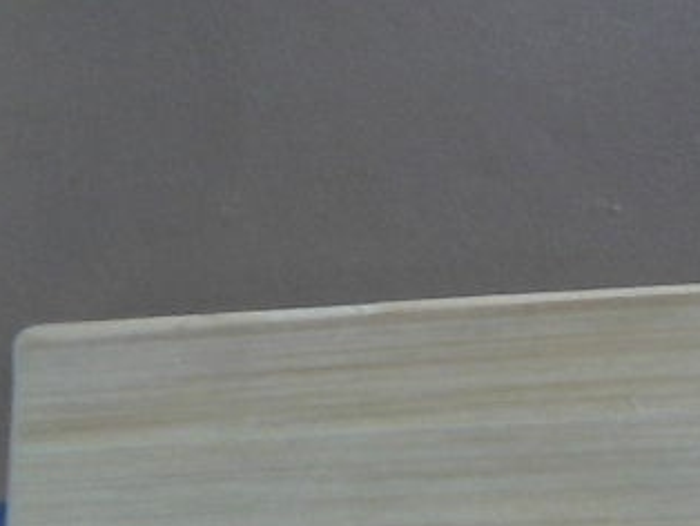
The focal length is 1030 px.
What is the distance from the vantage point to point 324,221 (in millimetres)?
207

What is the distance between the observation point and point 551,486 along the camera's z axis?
175 mm

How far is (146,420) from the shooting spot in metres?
0.192

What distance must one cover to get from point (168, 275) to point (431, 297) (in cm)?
5.3

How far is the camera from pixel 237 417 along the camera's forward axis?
0.617ft

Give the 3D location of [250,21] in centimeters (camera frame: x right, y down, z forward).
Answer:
(-2.1, -5.1, 21.6)

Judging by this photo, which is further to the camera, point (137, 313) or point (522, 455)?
point (137, 313)

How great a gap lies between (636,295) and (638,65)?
0.051 m

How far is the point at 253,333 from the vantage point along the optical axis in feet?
0.622

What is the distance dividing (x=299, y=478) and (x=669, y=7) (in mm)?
115

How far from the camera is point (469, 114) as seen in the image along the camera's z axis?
0.204 meters

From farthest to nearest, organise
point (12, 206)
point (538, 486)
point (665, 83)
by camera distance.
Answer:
1. point (12, 206)
2. point (665, 83)
3. point (538, 486)

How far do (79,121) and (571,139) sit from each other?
4.01 inches

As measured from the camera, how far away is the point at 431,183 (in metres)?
0.204

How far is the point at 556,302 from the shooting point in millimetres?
179

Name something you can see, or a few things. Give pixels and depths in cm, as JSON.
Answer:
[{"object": "board", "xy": [542, 437], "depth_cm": 17.6}]

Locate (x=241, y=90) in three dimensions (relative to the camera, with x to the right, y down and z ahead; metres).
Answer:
(-0.022, -0.036, 0.215)

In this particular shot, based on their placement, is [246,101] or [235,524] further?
[246,101]
